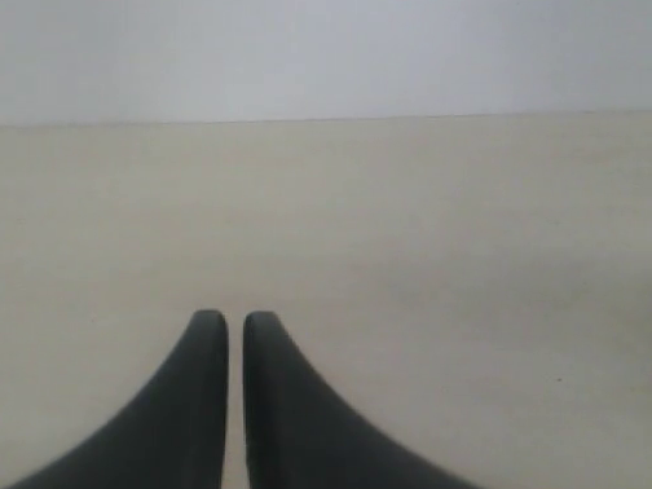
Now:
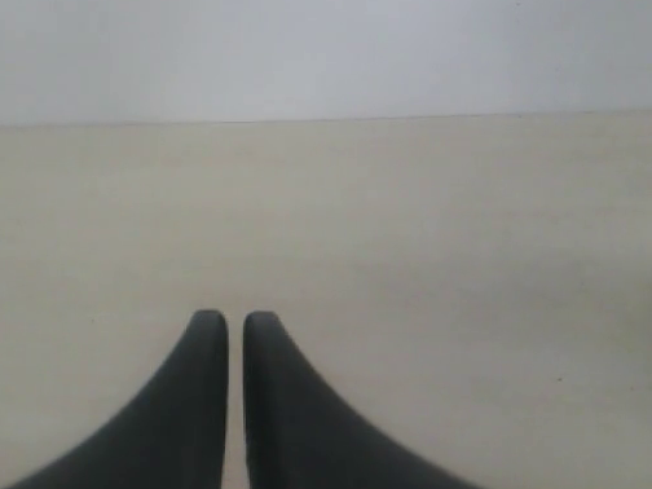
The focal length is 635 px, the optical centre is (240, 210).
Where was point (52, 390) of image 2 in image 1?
[49, 390]
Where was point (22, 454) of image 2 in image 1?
[19, 454]
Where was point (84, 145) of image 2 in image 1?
[84, 145]
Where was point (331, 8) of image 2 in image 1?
[331, 8]
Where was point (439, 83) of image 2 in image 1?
[439, 83]
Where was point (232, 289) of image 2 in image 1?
[230, 289]
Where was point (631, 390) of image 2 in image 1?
[631, 391]
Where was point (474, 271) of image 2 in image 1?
[473, 271]
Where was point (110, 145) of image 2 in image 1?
[110, 145]
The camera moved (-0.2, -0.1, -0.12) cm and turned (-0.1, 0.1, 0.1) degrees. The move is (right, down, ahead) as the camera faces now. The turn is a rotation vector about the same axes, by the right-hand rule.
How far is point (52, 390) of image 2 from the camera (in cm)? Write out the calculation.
In image 1: (49, 390)
Lens distortion: small
With the camera's turn undone = (49, 390) rotated by (0.1, -0.1, -0.1) degrees = (48, 389)
Disparity in x = 48 - 52 = -4 px, too small to triangulate
Depth ≈ 38.5 cm
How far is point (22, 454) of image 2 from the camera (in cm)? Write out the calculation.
In image 1: (19, 454)
Lens distortion: small
With the camera's turn undone = (19, 454) rotated by (0.1, -0.1, -0.1) degrees = (18, 453)
Disparity in x = 18 - 22 = -4 px, too small to triangulate
Depth ≈ 34.7 cm
